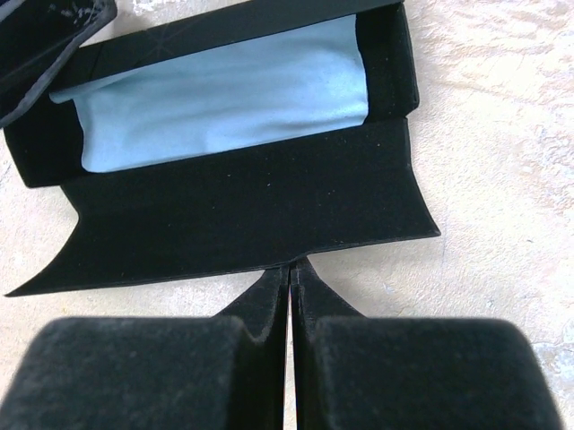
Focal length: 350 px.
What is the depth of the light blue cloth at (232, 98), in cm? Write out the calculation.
Real size: about 13.4 cm
Endpoints: (85, 132), (363, 68)
Apparent size = sqrt((363 - 85)^2 + (132 - 68)^2) = 285 px
Distance from the camera = focal length * real size / apparent size = 350 * 13.4 / 285 = 16.5 cm
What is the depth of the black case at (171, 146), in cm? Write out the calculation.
Real size: about 17.6 cm
Endpoints: (19, 170), (409, 111)
Apparent size = sqrt((409 - 19)^2 + (170 - 111)^2) = 394 px
Distance from the camera = focal length * real size / apparent size = 350 * 17.6 / 394 = 15.6 cm
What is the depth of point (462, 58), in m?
0.146
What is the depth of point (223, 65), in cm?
15.3
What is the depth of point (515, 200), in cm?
15.1
